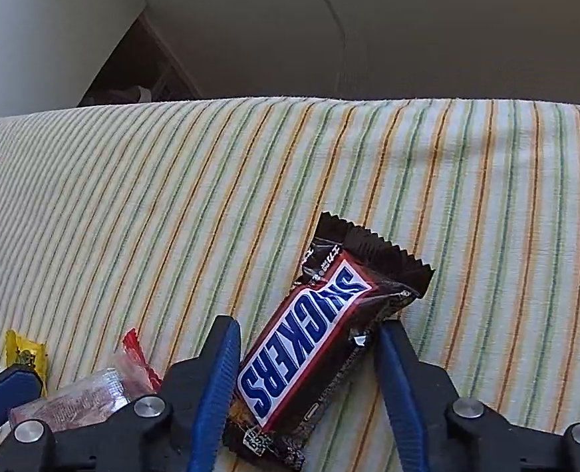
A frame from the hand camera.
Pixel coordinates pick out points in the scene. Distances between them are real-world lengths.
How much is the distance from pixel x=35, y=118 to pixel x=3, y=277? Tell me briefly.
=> Best guess: 13.8 centimetres.
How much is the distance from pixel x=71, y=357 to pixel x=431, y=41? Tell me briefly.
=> Best guess: 51.4 centimetres.
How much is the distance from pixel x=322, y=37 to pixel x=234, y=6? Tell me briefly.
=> Best guess: 13.5 centimetres.
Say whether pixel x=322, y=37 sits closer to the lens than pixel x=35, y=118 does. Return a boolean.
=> false
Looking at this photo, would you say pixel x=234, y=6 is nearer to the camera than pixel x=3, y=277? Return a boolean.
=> false
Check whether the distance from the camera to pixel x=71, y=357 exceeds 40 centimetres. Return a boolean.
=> false
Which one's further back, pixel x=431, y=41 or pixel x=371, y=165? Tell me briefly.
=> Pixel x=431, y=41 is farther.
